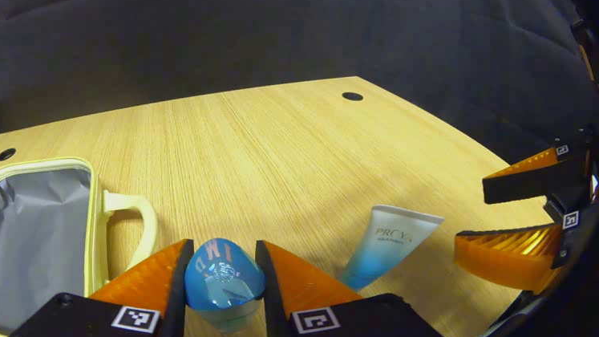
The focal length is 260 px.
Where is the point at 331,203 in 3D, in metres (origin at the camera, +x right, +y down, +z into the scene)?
(0.044, 0.052, 0.338)

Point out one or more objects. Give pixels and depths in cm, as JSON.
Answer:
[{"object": "wooden table", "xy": [274, 153], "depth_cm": 41.7}, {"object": "blue bottle", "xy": [224, 278], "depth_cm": 10.2}, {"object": "open suitcase", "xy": [26, 234], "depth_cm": 18.6}]

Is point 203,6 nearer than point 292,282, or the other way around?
point 292,282

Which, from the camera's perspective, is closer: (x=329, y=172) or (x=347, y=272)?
(x=347, y=272)

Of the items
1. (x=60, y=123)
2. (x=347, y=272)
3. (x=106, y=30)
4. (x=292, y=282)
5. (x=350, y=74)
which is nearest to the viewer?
(x=292, y=282)

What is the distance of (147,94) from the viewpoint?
513 mm

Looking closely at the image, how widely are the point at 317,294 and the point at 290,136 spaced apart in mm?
390

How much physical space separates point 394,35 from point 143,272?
2.870 ft

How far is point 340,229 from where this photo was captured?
30.5cm

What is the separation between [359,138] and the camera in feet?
1.540

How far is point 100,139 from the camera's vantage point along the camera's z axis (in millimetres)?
405

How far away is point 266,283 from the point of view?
110 millimetres

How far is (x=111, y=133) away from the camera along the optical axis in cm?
42.7

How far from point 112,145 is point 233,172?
0.261 m

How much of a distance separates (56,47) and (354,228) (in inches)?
26.36

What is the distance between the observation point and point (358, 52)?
0.678m

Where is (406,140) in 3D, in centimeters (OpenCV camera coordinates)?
(21.3, -5.4, 47.4)

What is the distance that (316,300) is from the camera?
92mm
